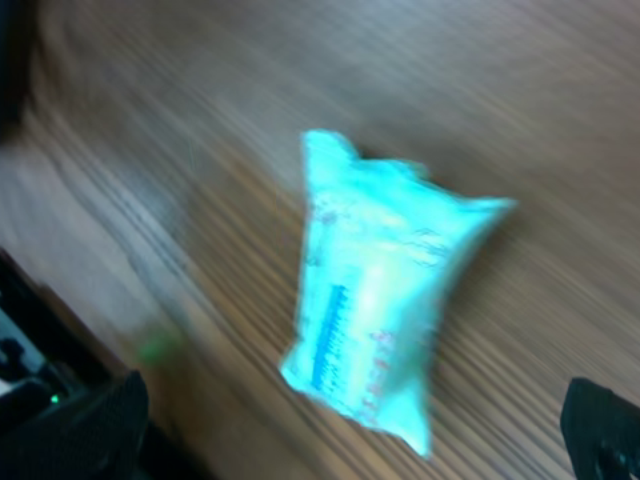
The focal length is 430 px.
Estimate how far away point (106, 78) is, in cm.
25.4
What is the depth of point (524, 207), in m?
0.171
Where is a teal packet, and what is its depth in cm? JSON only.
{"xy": [395, 232], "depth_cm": 15.6}
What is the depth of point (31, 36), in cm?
27.4
